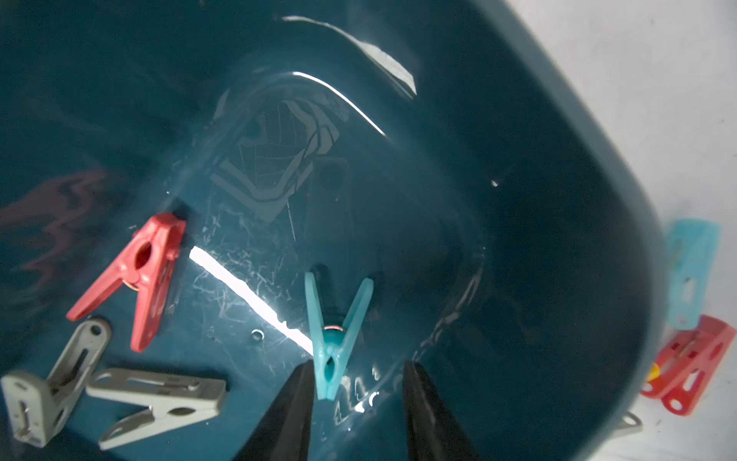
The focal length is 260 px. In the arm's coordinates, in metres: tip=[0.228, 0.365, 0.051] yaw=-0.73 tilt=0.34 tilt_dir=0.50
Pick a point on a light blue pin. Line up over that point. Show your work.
Light blue pin: at (334, 340)
Going straight down, the gripper lands at: (357, 341)
Gap right in the image ≈ -0.011 m
Gap up in the image ≈ 0.001 m
Image right, in the arm's axes = (cos(yaw), sin(yaw)) = (cos(-0.73), sin(-0.73)) = (0.745, -0.667)
Image up, in the arm's axes = (-sin(yaw), cos(yaw)) = (0.667, 0.745)
Move = gap right × image right + gap up × image up = -0.011 × (0.745, -0.667) + 0.001 × (0.667, 0.745) = (-0.008, 0.008) m
Target = tip + move = (0.228, 0.365) + (-0.008, 0.008) = (0.220, 0.373) m
Length of the move = √((-0.008)² + 0.008²) = 0.011 m
Already lined up (within 0.02 m)? 0.011 < 0.02, so yes
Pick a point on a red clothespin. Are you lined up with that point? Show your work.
Red clothespin: at (142, 267)
Going straight down, the gripper lands at: (357, 341)
Gap right in the image ≈ -0.089 m
Gap up in the image ≈ 0.035 m
Image right, in the arm's axes = (cos(yaw), sin(yaw)) = (cos(-0.73), sin(-0.73)) = (0.745, -0.667)
Image up, in the arm's axes = (-sin(yaw), cos(yaw)) = (0.667, 0.745)
Move = gap right × image right + gap up × image up = -0.089 × (0.745, -0.667) + 0.035 × (0.667, 0.745) = (-0.043, 0.085) m
Target = tip + move = (0.228, 0.365) + (-0.043, 0.085) = (0.185, 0.450) m
Length of the move = √((-0.043)² + 0.085²) = 0.095 m
Lined up (within 0.02 m)? 0.095 ≥ 0.02, so no
